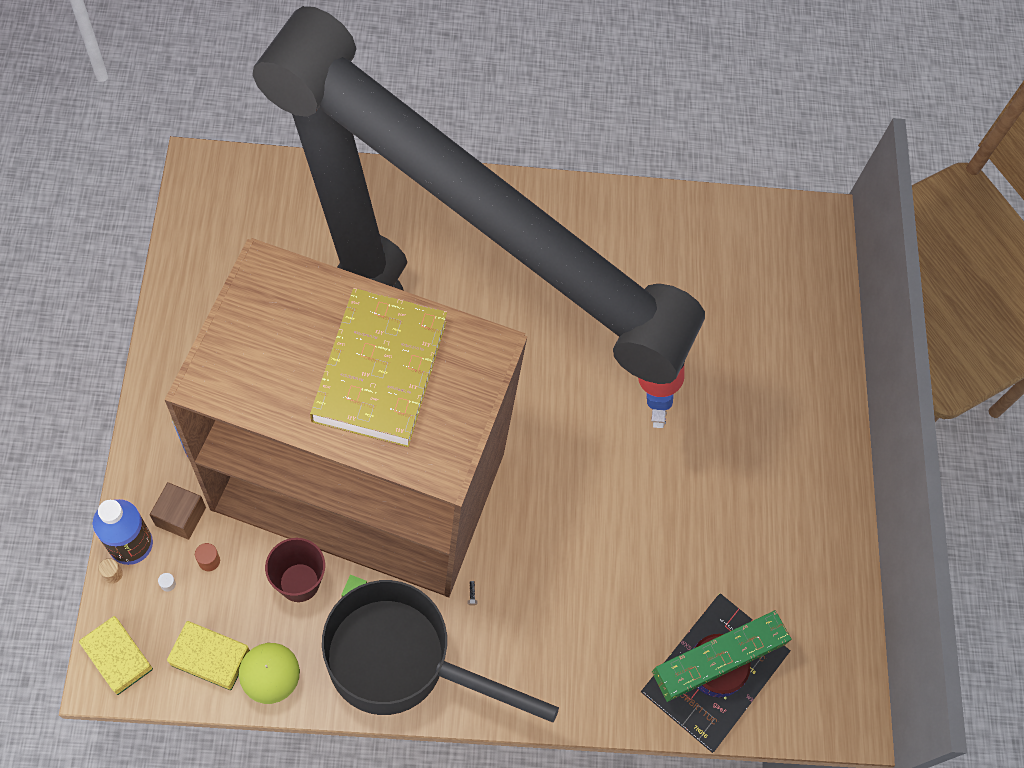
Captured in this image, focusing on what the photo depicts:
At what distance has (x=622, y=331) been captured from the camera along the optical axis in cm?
162.4

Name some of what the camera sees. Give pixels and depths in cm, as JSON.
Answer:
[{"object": "sponge", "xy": [115, 655], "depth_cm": 176.9}, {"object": "box", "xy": [721, 655], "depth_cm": 178.2}]

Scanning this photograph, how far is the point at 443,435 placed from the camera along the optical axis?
5.041 ft

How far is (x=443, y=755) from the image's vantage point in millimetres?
2474

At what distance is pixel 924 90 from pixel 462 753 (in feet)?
6.549

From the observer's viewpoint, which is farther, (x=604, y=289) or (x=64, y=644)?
(x=64, y=644)

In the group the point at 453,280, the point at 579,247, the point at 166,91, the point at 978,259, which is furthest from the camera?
the point at 166,91

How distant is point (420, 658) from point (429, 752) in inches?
28.51

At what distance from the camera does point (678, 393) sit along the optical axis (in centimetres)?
203.5

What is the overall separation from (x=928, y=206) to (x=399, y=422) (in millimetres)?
1456

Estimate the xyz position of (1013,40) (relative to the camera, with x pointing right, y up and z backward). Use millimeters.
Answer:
(1301, 891, -3332)

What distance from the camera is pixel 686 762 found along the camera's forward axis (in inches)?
98.62

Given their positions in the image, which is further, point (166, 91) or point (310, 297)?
point (166, 91)

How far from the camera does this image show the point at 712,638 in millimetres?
1827

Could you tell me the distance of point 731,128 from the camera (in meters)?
3.144

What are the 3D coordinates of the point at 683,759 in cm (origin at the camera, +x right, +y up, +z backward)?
(33.5, -73.3, -250.7)

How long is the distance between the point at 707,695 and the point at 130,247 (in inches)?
67.57

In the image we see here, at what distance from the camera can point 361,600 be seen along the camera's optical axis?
182.3 centimetres
